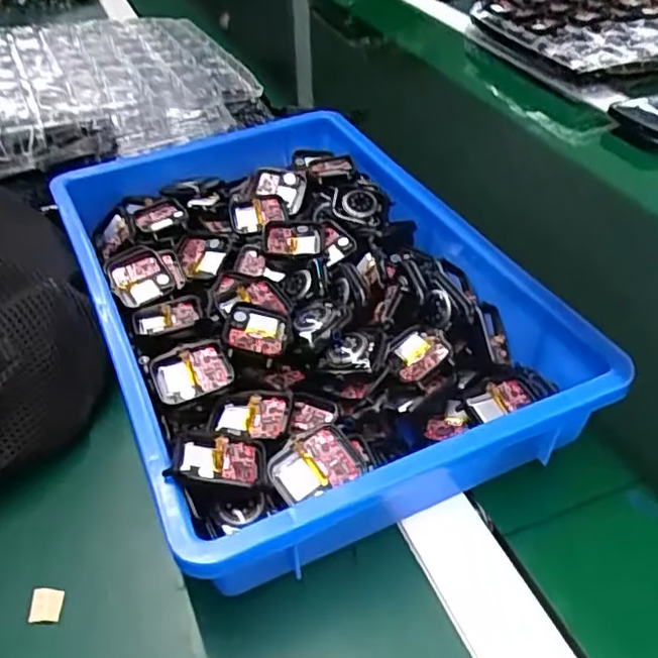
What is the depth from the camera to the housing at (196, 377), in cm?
37.3
